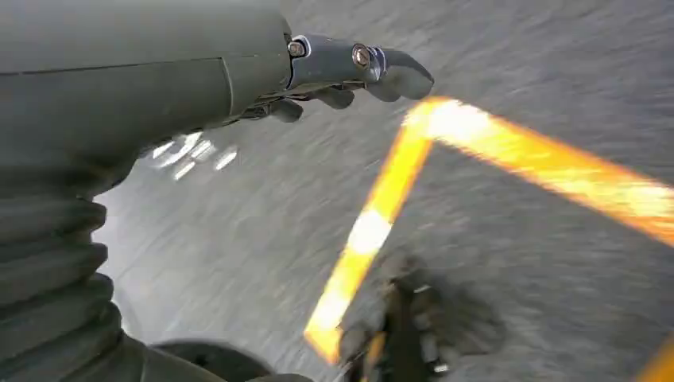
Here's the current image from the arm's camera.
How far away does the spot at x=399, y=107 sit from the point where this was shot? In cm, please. 80.3cm
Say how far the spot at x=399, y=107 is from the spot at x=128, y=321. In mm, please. 1333mm
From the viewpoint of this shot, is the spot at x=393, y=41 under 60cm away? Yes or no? No
